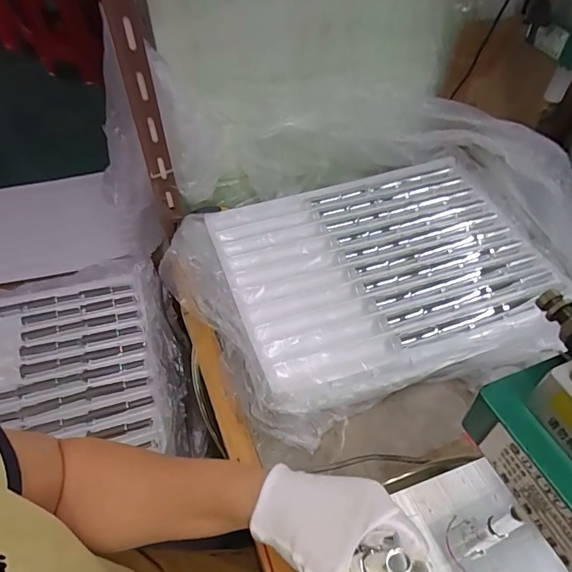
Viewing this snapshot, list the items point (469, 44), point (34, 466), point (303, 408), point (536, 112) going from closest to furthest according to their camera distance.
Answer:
point (34, 466), point (303, 408), point (469, 44), point (536, 112)

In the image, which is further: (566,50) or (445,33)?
(445,33)

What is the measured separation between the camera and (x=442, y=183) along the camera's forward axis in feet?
2.31

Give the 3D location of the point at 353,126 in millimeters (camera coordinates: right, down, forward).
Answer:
(92, -214, 613)

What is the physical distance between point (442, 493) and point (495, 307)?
0.861ft

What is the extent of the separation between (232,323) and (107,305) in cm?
24.1

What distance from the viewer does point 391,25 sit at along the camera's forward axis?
63.7 centimetres

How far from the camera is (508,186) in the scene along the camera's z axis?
0.64 m

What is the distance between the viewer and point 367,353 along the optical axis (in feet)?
1.60

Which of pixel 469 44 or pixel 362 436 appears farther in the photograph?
pixel 469 44

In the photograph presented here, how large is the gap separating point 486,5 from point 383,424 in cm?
55.1

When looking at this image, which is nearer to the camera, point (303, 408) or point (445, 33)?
point (303, 408)

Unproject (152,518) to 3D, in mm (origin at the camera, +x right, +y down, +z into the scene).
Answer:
(-100, 175, 309)

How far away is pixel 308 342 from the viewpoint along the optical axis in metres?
0.50

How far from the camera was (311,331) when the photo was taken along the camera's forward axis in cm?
50.9

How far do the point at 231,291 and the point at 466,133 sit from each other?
1.270ft

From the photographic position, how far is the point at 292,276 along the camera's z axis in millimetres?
563

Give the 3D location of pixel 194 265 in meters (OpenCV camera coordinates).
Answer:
(-0.114, -0.024, 0.544)

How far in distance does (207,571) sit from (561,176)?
0.64 m

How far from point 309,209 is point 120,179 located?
265mm

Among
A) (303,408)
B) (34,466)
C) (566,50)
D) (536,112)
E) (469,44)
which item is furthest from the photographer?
(536,112)

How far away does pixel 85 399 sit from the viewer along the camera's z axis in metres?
0.53

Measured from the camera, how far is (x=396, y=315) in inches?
20.71
